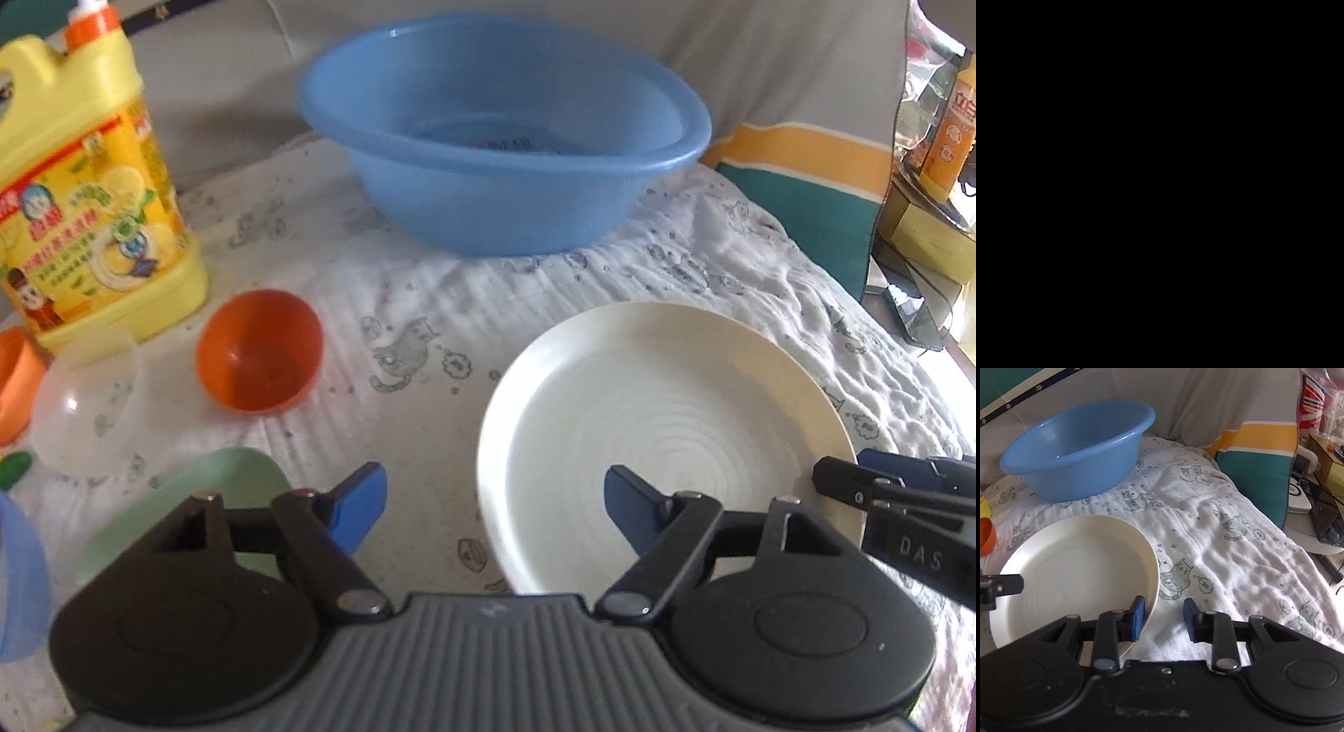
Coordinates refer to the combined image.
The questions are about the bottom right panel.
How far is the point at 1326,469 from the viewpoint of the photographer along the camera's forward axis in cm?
32.6

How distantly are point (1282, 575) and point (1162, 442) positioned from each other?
367 mm

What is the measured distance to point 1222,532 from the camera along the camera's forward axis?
225 millimetres

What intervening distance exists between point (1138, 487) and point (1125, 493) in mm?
21

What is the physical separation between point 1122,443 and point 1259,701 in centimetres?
26.6

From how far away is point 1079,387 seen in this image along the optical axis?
0.316 m

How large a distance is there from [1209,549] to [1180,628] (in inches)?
3.50

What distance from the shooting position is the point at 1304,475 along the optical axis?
371mm

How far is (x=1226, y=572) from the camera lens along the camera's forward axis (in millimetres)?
188

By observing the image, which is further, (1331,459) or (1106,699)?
(1331,459)

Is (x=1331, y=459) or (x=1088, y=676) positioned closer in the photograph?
(x=1088, y=676)

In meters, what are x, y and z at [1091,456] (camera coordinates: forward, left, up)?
(0.225, 0.086, 0.113)

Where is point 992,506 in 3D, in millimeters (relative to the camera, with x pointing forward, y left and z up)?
(335, 370, 97)

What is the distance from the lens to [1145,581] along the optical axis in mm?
172

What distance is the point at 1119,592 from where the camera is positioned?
0.170 metres

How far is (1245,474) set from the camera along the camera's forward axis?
33.9cm

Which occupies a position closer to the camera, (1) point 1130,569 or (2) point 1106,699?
(2) point 1106,699
